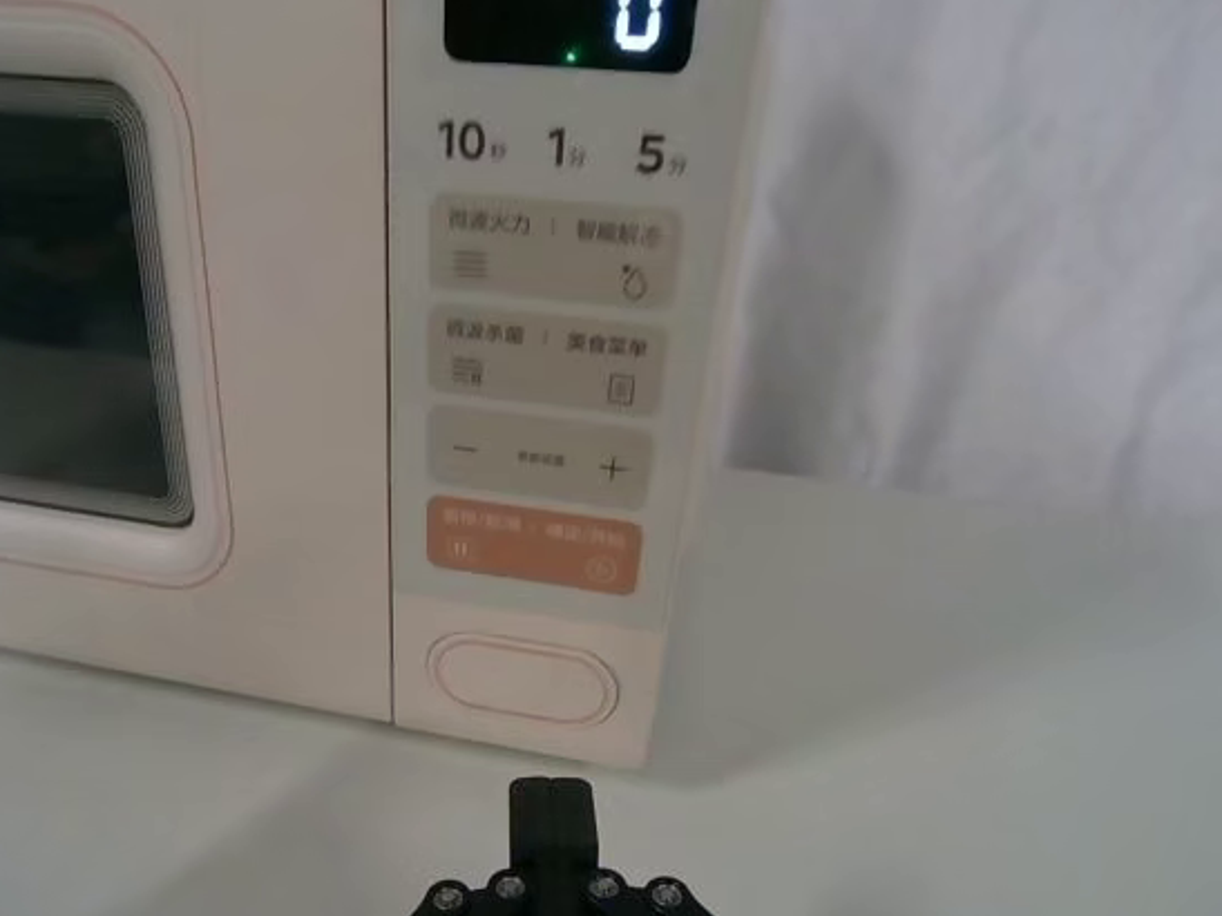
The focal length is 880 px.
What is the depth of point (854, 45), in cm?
47.7
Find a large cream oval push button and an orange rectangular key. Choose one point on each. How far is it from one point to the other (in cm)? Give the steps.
Large cream oval push button: at (526, 678), depth ≈ 26.3 cm
Orange rectangular key: at (535, 548), depth ≈ 24.1 cm
Difference across the image ≈ 4.0 cm
Depth difference = 26.3 - 24.1 = 2.2 cm
Distance = sqrt(difference across the image^2 + depth difference^2) = sqrt(4.0^2 + 2.2^2) = 4.6 cm
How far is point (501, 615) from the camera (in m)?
0.25
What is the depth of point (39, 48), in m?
0.21
